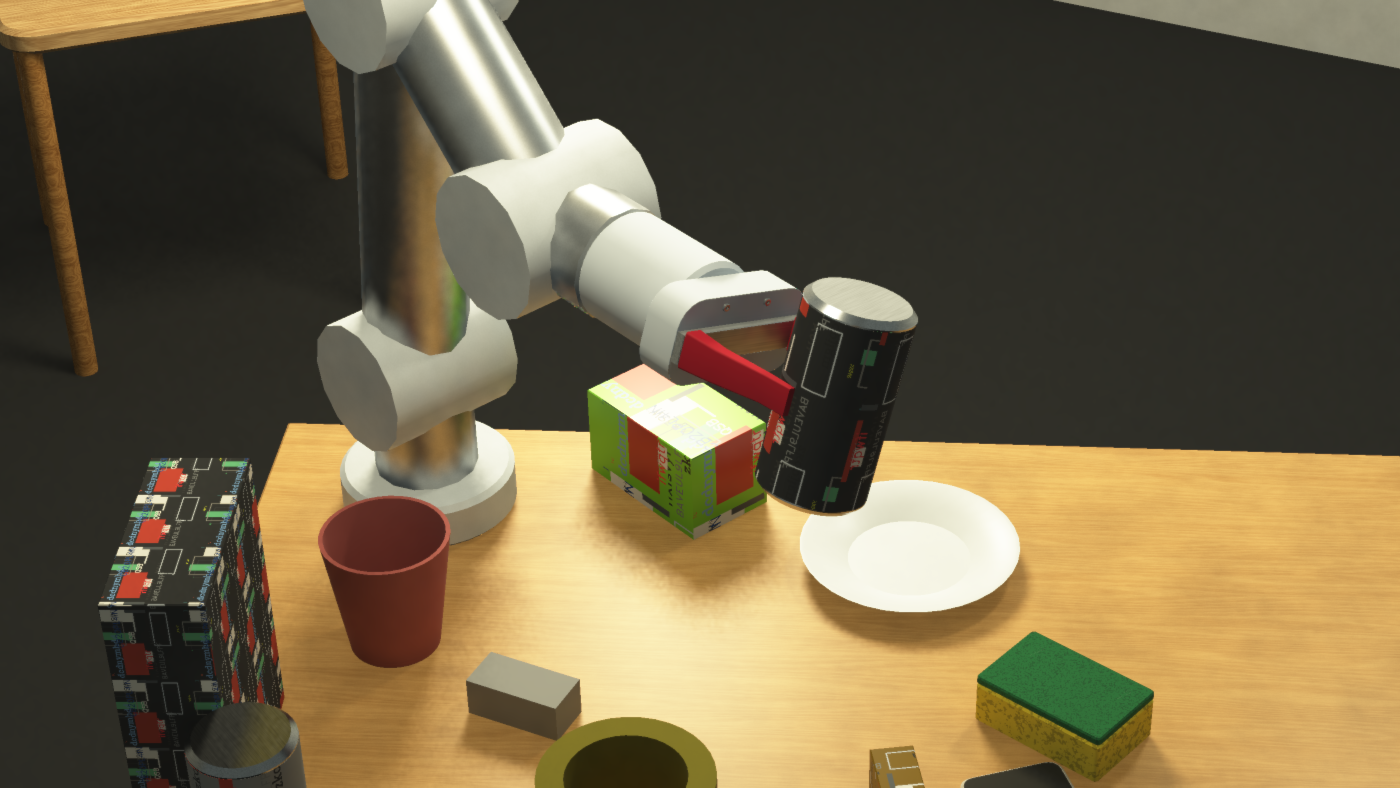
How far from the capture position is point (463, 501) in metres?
1.883

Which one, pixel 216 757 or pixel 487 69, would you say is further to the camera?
pixel 487 69

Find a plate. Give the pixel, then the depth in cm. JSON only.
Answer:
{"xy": [912, 548], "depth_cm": 187.6}

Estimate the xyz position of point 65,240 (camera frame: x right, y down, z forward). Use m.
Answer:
(-0.741, -0.179, 3.128)

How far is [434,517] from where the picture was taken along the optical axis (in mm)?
1787

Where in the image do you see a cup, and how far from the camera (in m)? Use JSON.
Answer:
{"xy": [389, 600], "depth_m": 1.744}

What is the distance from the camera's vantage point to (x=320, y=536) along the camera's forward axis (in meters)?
1.763

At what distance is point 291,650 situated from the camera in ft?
5.922

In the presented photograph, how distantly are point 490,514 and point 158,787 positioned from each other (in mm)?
370

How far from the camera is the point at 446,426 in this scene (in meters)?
1.873

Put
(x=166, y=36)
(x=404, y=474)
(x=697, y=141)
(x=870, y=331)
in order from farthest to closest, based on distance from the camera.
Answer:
(x=166, y=36)
(x=697, y=141)
(x=404, y=474)
(x=870, y=331)

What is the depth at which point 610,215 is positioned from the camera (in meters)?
1.603

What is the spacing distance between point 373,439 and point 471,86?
1.059 ft

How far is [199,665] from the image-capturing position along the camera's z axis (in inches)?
61.40

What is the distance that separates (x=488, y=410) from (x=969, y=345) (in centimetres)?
58.8

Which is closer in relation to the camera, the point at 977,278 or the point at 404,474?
the point at 404,474

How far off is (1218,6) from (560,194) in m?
2.474

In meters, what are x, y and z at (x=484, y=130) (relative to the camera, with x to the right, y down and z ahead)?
(-0.132, -0.161, 1.639)

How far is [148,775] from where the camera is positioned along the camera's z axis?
5.279ft
